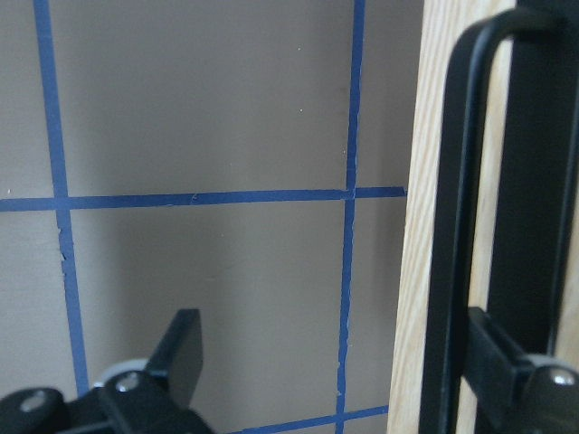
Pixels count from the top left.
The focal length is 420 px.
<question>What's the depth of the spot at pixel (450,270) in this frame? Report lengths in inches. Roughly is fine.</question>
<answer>roughly 5 inches</answer>
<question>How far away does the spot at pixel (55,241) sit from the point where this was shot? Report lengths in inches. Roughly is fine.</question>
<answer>roughly 13 inches</answer>
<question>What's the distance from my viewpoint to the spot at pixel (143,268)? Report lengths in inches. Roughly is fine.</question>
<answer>roughly 14 inches</answer>
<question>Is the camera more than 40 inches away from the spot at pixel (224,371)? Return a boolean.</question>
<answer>false</answer>
